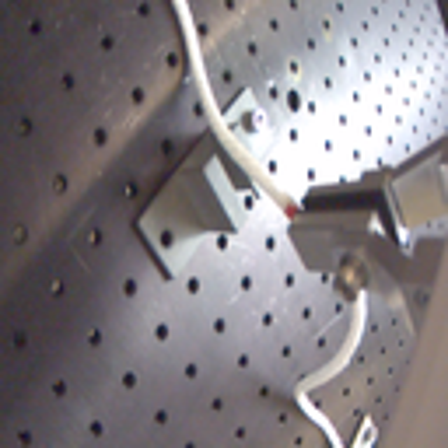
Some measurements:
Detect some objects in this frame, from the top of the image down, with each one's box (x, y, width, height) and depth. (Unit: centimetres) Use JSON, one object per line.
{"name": "metal angle bracket", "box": [136, 88, 137, 192], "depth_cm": 16.5}
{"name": "metal bolt", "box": [242, 108, 28, 25], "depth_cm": 20.2}

